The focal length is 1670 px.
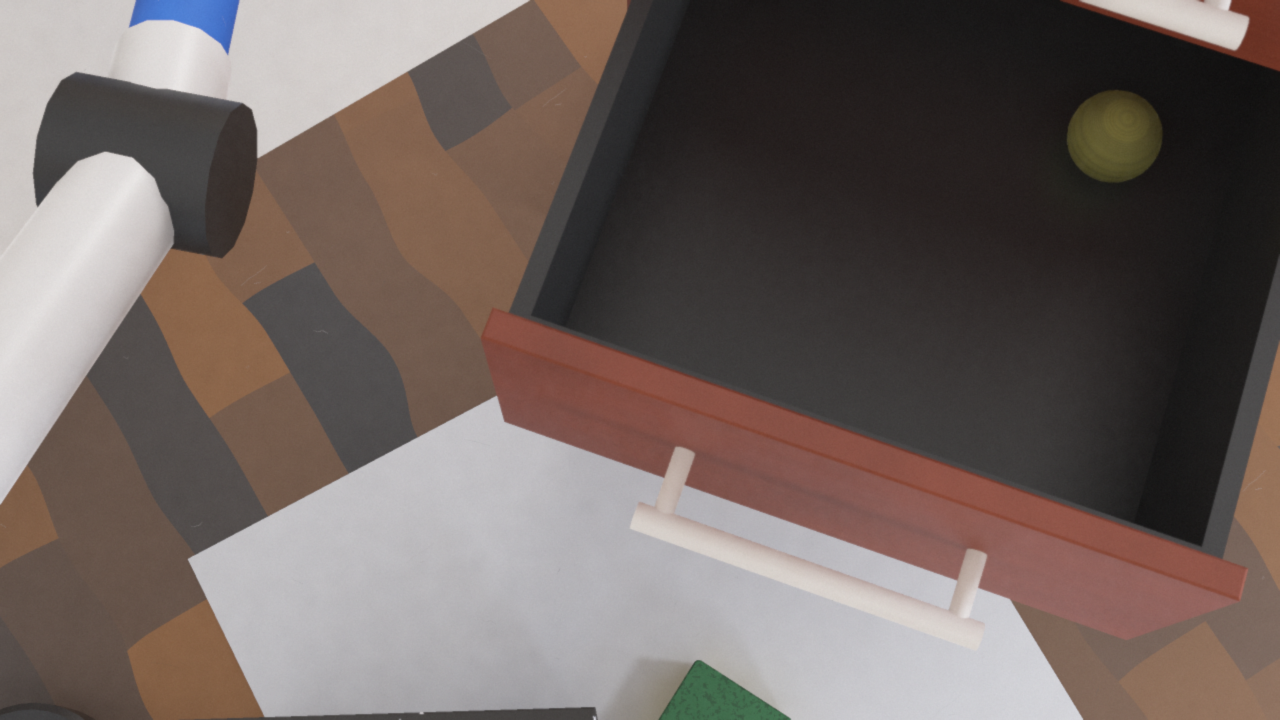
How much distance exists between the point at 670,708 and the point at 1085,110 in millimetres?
420

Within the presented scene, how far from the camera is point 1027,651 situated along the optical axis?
984mm

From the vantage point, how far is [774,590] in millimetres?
992

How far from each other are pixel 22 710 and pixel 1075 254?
62.3cm

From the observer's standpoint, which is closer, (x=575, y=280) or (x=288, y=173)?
(x=575, y=280)

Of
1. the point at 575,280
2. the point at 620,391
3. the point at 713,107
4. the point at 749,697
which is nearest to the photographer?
the point at 620,391

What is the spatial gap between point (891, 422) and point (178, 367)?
501 mm

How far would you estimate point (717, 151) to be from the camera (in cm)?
74.1

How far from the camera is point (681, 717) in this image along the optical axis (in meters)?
0.944

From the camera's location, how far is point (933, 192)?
73.7 centimetres

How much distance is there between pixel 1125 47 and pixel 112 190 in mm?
465

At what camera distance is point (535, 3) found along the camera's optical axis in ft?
3.579

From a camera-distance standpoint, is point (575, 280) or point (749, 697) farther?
point (749, 697)

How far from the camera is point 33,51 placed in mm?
1771

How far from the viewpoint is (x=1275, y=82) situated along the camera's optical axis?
2.354 ft

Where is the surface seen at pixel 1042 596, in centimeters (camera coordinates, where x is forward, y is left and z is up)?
(66.4, -16.0, -9.4)

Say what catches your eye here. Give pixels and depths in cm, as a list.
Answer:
- ball (1114,136): 70.5 cm

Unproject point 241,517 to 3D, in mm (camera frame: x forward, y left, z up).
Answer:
(999, 239, -94)
